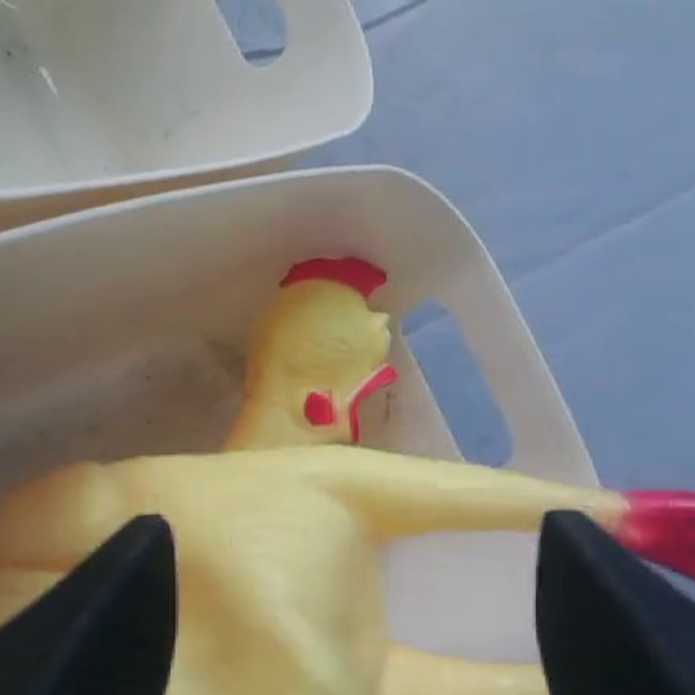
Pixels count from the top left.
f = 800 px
Aiming the tool tip at the chicken near (289,682) without moving forward requires 0.6 in left and 3.0 in down.
Only counting the approach direction, the red comb near (351,271) is forward of the fingertip plane by 8.8 in.
Judging by eye, the chicken near (289,682) is 8.0 in from the camera.
